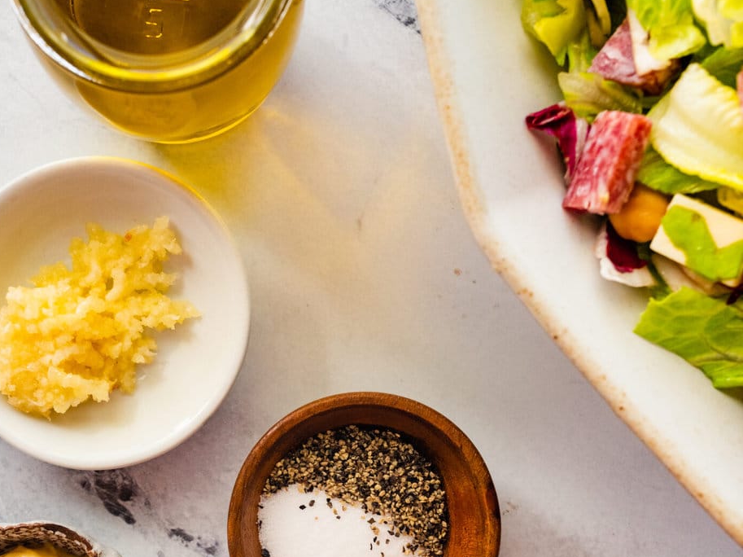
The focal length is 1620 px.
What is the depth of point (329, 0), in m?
0.410
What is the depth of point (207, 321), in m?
0.408
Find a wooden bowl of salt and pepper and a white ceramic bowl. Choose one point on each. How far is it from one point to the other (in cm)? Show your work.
Wooden bowl of salt and pepper: at (362, 528), depth ≈ 40.2 cm
White ceramic bowl: at (47, 239), depth ≈ 41.2 cm
Gap across the image ≈ 10.8 cm
Depth gap = 41.2 − 40.2 = 1.0 cm
Straight-line distance = √(gap across the image² + depth gap²) = √(10.8² + 1.0²) = 10.8 cm
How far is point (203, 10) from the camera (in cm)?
38.2
